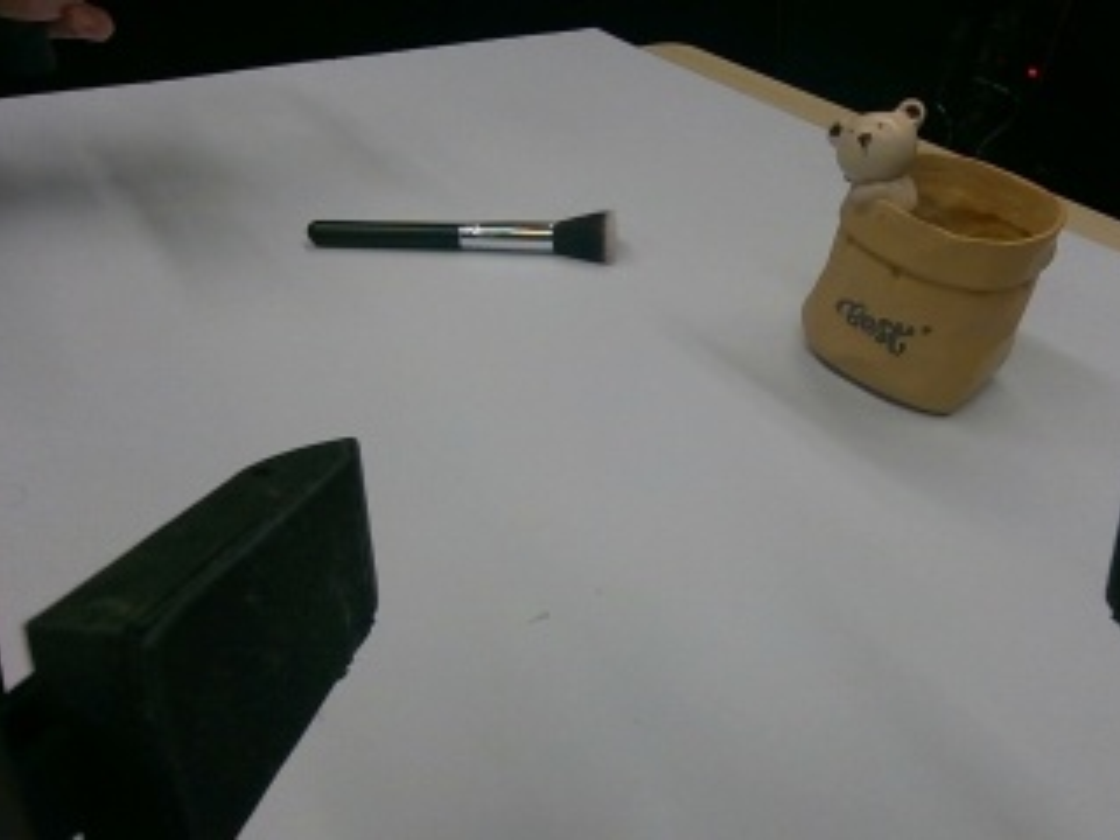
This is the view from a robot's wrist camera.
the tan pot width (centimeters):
7.2
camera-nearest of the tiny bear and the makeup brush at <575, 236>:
tiny bear
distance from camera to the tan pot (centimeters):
27.3
